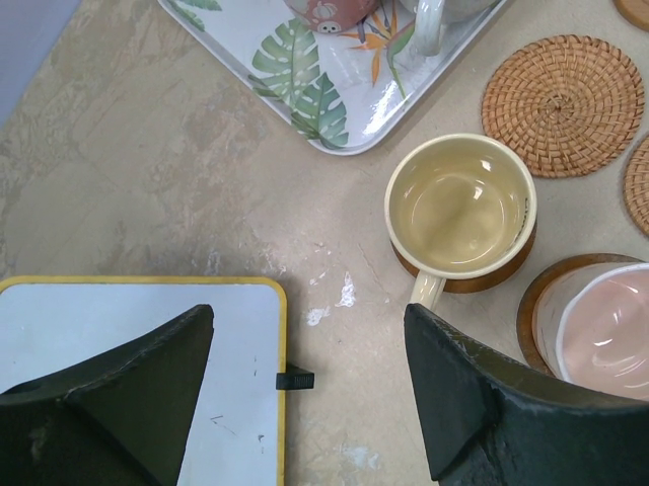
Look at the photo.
Determine the left-right offset of the pink cup located at (322, 15) from the fingertips.
Right 0.5 centimeters.
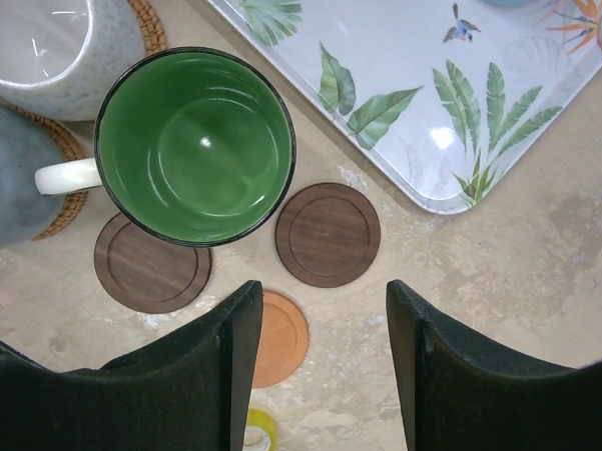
Determine the left-right offset of the dark coaster located at (328, 227) from the fingertips.
Right 0.2 centimeters.
